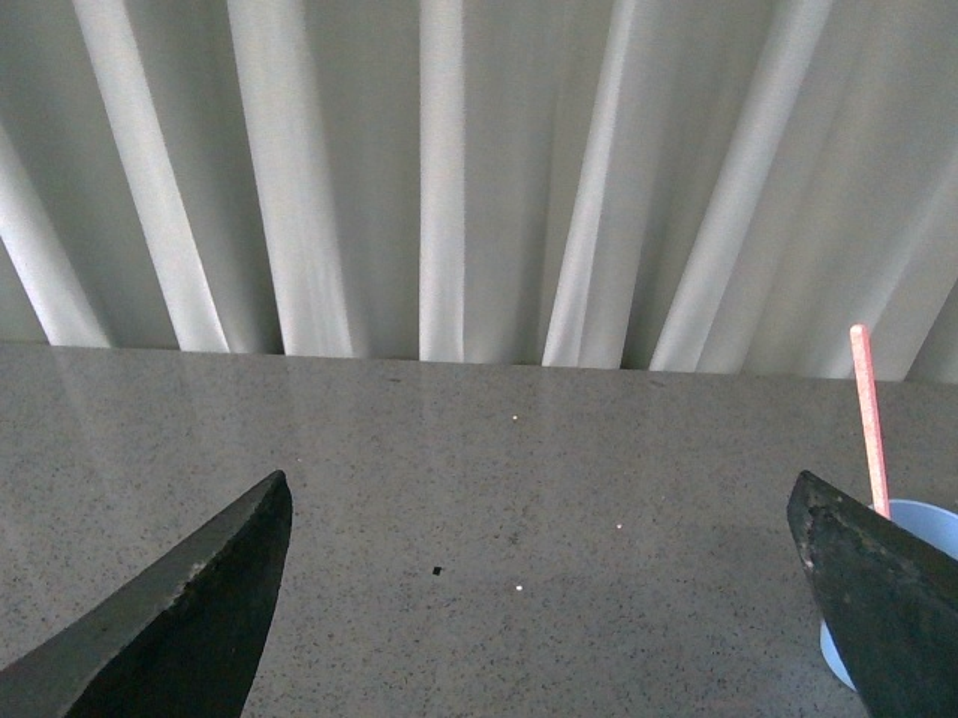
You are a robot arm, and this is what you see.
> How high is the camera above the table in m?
0.345 m.
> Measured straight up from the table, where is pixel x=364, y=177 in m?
0.195 m.
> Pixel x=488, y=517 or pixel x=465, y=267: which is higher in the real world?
Pixel x=465, y=267.
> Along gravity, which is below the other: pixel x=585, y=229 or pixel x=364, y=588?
Pixel x=364, y=588.
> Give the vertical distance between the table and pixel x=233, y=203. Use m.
0.165 m.
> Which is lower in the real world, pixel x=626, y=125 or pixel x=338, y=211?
Pixel x=338, y=211.
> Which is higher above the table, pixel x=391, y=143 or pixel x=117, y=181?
Pixel x=391, y=143.
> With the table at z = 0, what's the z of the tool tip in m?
0.273 m.
